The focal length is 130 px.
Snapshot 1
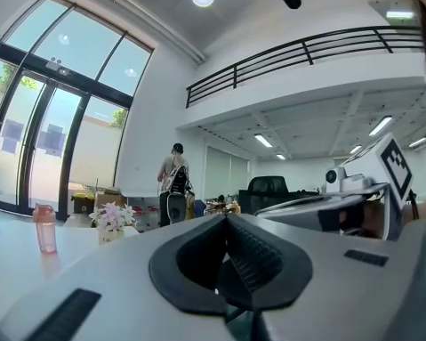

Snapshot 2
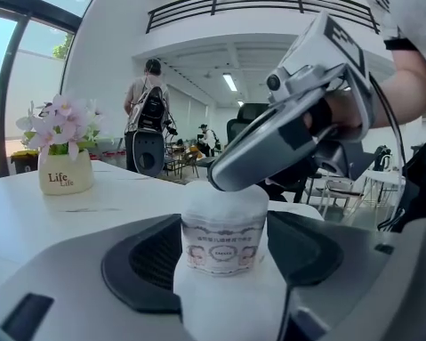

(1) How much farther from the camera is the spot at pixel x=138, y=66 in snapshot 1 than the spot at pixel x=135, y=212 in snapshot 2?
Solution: 2.32m
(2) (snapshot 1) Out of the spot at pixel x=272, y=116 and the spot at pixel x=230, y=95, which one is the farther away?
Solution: the spot at pixel x=272, y=116
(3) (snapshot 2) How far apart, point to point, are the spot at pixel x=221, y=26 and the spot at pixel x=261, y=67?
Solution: 1.58m
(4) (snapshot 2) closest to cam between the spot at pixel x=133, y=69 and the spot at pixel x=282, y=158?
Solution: the spot at pixel x=282, y=158
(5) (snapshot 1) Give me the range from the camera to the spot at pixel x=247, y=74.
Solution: 2.26m
